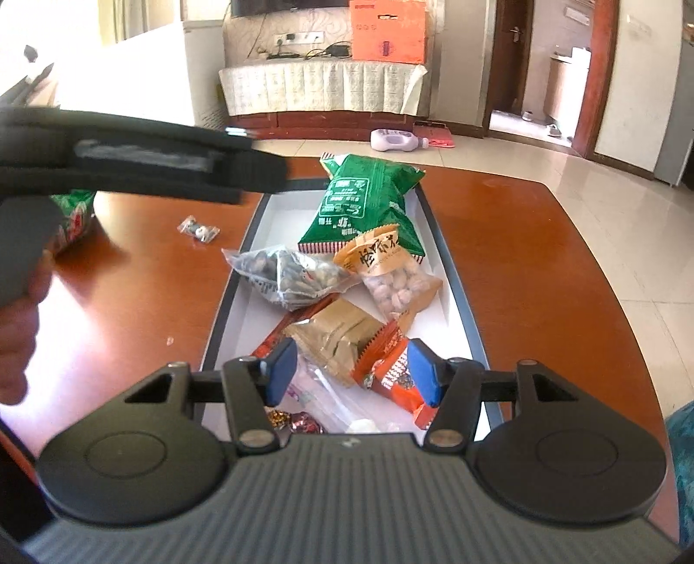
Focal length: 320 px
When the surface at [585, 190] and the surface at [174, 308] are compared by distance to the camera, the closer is the surface at [174, 308].
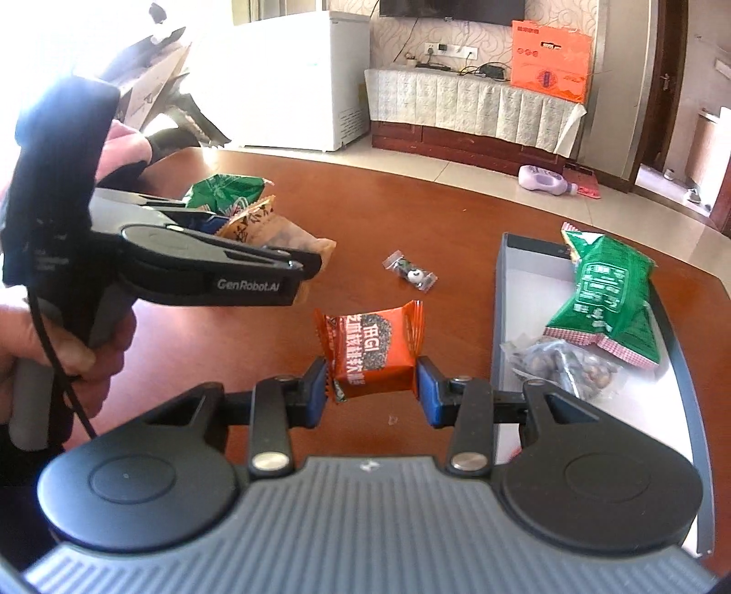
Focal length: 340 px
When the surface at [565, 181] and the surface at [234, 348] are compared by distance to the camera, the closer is the surface at [234, 348].
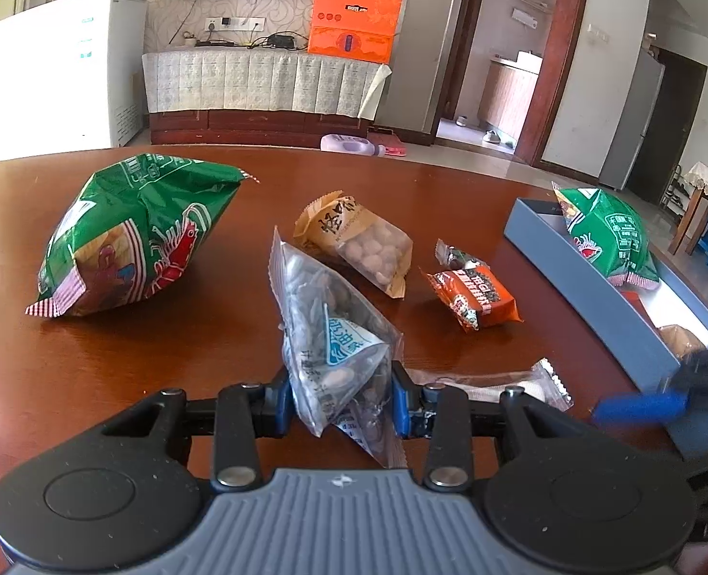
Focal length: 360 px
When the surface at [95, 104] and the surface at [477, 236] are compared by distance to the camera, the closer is the surface at [477, 236].
